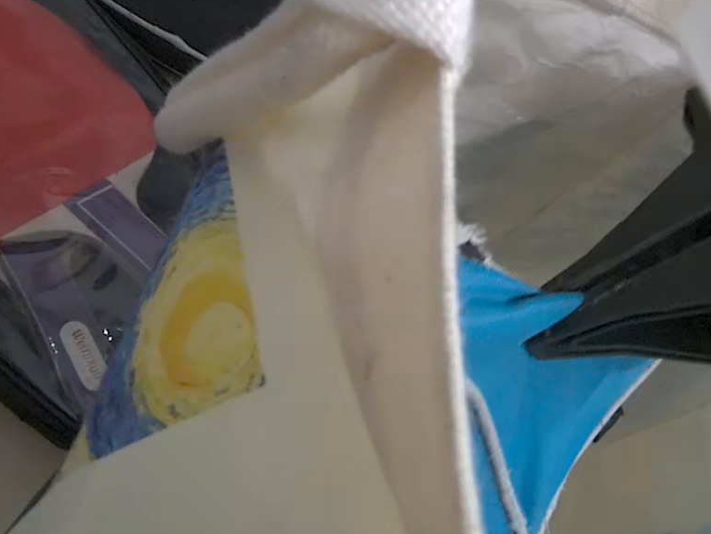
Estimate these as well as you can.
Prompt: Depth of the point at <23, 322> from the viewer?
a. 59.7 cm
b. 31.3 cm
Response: b

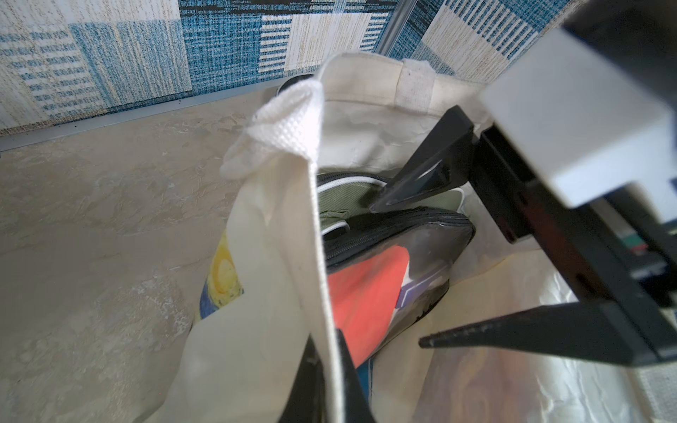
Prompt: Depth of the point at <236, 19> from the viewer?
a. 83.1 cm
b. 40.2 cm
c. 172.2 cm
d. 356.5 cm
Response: b

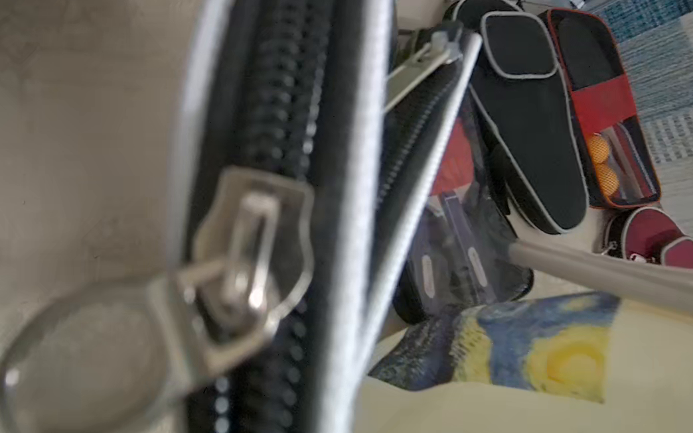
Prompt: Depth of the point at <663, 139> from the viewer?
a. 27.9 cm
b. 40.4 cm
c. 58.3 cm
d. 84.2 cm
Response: d

